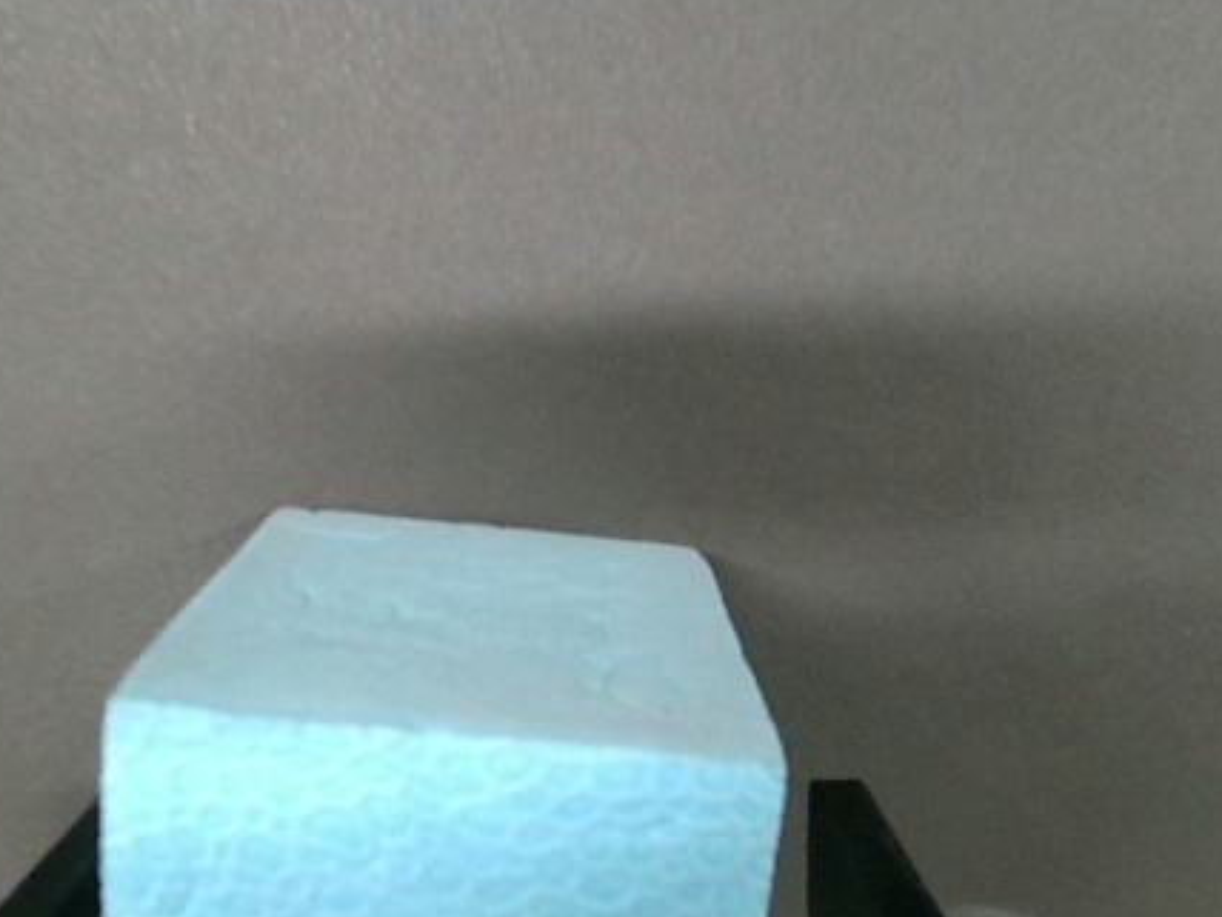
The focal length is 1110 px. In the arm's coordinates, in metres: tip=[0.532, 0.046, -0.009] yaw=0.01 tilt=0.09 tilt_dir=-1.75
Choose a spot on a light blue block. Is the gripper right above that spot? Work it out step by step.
Light blue block: at (446, 781)
Going straight down, the gripper lands at: (490, 856)
Offset right in the picture ≈ 0.002 m
Offset up in the picture ≈ 0.043 m
Picture right, in the arm's axes = (cos(yaw), sin(yaw)) = (cos(0.01), sin(0.01)) = (1.000, 0.010)
Picture up, in the arm's axes = (-sin(yaw), cos(yaw)) = (-0.010, 1.000)
Move = offset right * picture right + offset up * picture up = 0.002 * (1.000, 0.010) + 0.043 * (-0.010, 1.000) = (0.002, 0.043) m
Goal = tip + move = (0.532, 0.046) + (0.002, 0.043) = (0.534, 0.089) m
Distance to move = sqrt(0.002^2 + 0.043^2) = 0.043 m
Lined up (within 0.02 m)? 0.043 >= 0.02, so no
